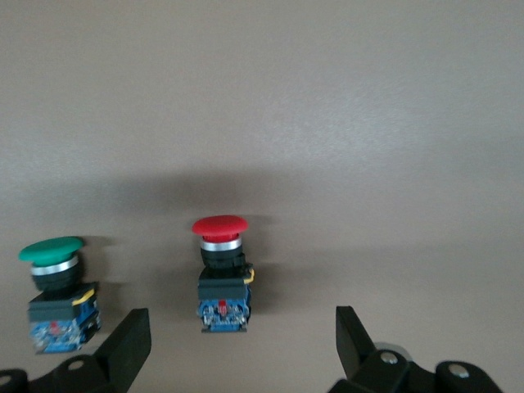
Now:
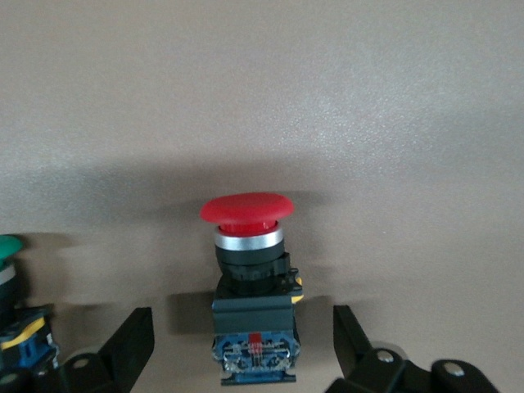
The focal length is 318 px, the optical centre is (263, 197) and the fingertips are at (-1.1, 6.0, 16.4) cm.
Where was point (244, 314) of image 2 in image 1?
[216, 289]
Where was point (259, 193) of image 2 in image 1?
[228, 215]
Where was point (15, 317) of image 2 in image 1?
[77, 287]
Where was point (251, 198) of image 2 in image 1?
[223, 219]
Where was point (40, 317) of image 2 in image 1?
[91, 288]
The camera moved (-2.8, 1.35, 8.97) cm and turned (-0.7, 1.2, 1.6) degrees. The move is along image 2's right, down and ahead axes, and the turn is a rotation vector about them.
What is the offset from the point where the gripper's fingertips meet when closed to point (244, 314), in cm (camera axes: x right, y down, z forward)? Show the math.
Match in image 1: (216, 289)
Lens distortion: small
Corrected for the turn = (216, 289) rotated by (0.7, -1.2, -1.6) degrees = (212, 286)
Shift in x = 212 - 244 = -32 px
Pixels from centre = 212 - 263 = -51 px
Depth = (focal length * move right - pixels from centre * move ahead) / shift = (318 * (-2.8) - (-51) * 8.97) / (-32) = (-890.4 - (-457.47)) / (-32) = -432.93 / (-32) = 13.5 cm
Right of the camera = (x - centre x) * depth / focal length = (244 - 263) * 13.5 / 318 = -0.8 cm
Down from the camera = (y - centre y) * depth / focal length = (314 - 197) * 13.5 / 318 = 5.0 cm
Offset = (right, down, depth) - fingertips = (-0.8, 5.0, 13.5) - (-1.1, 6.0, 16.4) = (0.3, -1.0, -2.9) cm
Would closing now pinch that exact spot? maybe
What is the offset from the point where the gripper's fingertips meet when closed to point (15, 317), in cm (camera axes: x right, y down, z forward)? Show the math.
Match in image 1: (77, 287)
Lens distortion: small
Corrected for the turn = (77, 287) rotated by (0.7, -1.2, -1.6) degrees = (71, 289)
Shift in x = 71 - 15 = 56 px
Pixels from centre = 71 - 263 = -192 px
Depth = (focal length * move right - pixels from centre * move ahead) / shift = (318 * (-2.8) - (-192) * 8.97) / 56 = (-890.4 - (-1722.24)) / 56 = 831.84 / 56 = 14.9 cm
Right of the camera ~ -11.8 cm
Down from the camera ~ 5.6 cm
Offset = (right, down, depth) - fingertips = (-11.8, 5.6, 14.9) - (-1.1, 6.0, 16.4) = (-10.7, -0.4, -1.5) cm
Would closing now pinch that exact spot? no
